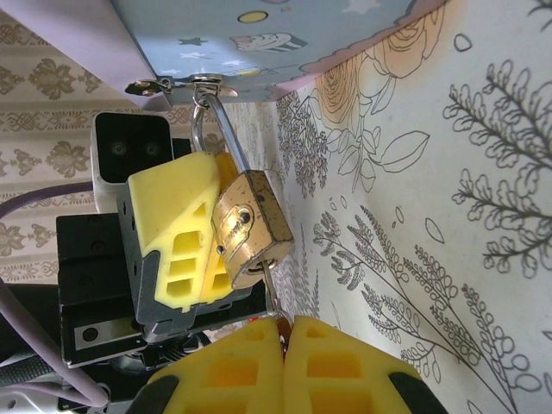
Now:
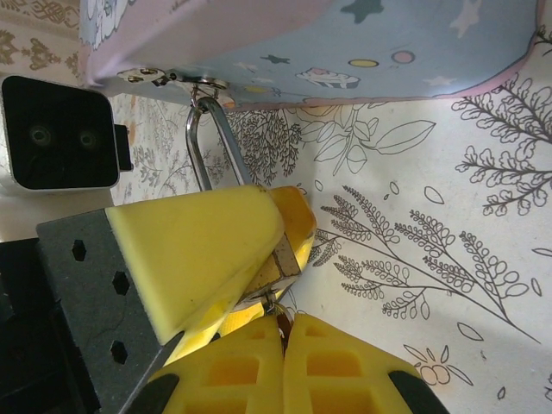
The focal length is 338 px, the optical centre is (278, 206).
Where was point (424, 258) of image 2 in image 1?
[431, 307]
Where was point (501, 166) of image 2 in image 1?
[500, 201]
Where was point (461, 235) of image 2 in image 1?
[463, 289]
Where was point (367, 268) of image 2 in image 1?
[386, 305]
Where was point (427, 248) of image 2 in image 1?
[432, 296]
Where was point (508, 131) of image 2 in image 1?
[505, 151]
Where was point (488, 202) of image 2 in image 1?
[488, 250]
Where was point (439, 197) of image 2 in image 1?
[439, 233]
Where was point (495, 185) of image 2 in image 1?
[494, 229]
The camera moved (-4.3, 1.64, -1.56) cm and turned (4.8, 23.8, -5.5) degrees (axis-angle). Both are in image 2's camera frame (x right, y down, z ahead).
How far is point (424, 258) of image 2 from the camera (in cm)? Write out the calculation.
Same point in image 1: (431, 307)
Lens distortion: small
Corrected for the turn = (431, 307) rotated by (-4.8, -23.8, 5.5) degrees = (273, 336)
Shift in x = 273 − 424 = -151 px
Pixels from centre = 273 − 278 = -5 px
Depth = (focal length × move right − pixels from centre × move ahead) ÷ shift = (338 × (-4.3) − (-5) × (-1.56)) ÷ (-151) = (-1453.4 − 7.8) ÷ (-151) = -1461.2 ÷ (-151) = 9.7 cm
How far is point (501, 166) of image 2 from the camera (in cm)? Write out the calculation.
Same point in image 1: (500, 201)
Lens distortion: small
Corrected for the turn = (500, 201) rotated by (-4.8, -23.8, 5.5) degrees = (333, 240)
Shift in x = 333 − 501 = -168 px
Pixels from centre = 333 − 278 = 55 px
Depth = (focal length × move right − pixels from centre × move ahead) ÷ shift = (338 × (-4.3) − 55 × (-1.56)) ÷ (-168) = (-1453.4 − (-85.8)) ÷ (-168) = -1367.6 ÷ (-168) = 8.1 cm
